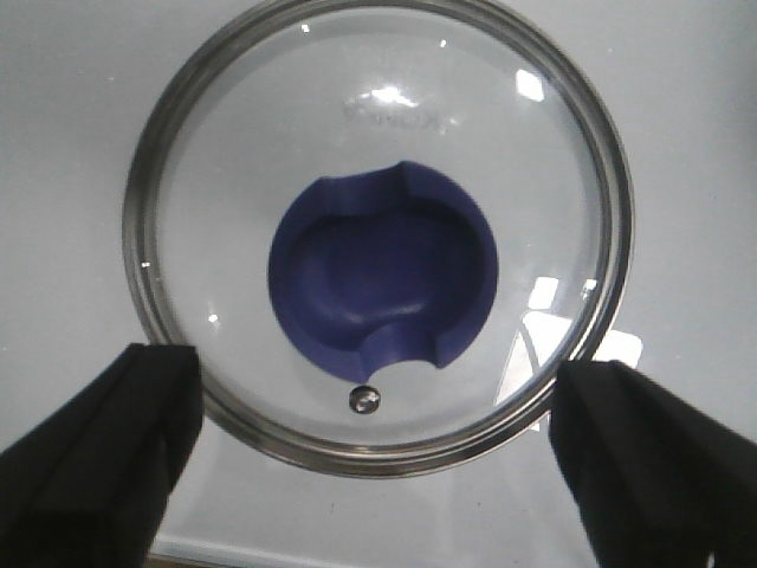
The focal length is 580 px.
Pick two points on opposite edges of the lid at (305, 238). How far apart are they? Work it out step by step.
Real span ≈ 17.1 cm
Edge pixels: (124, 238), (629, 238)
Apparent span = 629 - 124 = 505 px
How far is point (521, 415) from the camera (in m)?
0.211
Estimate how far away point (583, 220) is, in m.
0.202
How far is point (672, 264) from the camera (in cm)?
20.6
